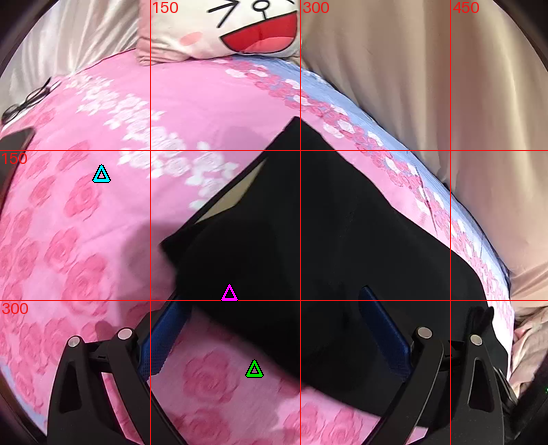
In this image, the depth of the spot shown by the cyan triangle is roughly 12 cm.
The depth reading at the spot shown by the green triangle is 11 cm.
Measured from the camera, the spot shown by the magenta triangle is 11 cm away.
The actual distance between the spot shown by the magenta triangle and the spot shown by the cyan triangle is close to 14 cm.
